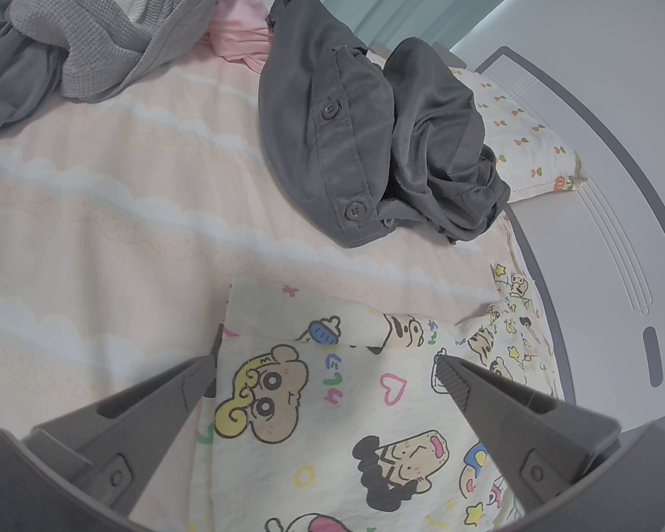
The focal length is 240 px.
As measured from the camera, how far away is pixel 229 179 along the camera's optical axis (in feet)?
0.460

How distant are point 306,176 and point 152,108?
0.132m

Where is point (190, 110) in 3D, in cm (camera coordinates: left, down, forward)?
(11.2, -12.1, 14.3)

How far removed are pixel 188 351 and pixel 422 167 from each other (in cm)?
20.3

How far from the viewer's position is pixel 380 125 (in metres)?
0.123

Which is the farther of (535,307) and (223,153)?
(535,307)

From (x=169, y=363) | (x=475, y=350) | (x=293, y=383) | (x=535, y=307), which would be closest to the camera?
(x=169, y=363)

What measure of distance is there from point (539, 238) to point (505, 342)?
549 millimetres

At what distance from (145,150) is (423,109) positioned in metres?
0.222

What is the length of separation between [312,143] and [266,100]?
0.057 meters

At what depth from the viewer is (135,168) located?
104 mm

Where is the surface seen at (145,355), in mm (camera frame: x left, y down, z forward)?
(79, 40, 80)

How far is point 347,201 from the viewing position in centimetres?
14.9

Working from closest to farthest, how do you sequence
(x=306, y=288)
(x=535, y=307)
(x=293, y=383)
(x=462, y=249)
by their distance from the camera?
(x=293, y=383) → (x=306, y=288) → (x=462, y=249) → (x=535, y=307)

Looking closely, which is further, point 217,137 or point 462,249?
point 462,249

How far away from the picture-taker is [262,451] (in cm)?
8.9

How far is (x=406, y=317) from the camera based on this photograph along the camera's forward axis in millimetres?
165

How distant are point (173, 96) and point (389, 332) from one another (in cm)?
24.3

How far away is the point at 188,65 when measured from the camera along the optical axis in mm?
159

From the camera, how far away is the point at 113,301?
79mm

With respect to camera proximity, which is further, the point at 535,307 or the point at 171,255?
the point at 535,307

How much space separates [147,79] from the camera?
12.6 cm

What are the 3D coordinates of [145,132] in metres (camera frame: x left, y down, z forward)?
(0.125, -0.086, 0.114)
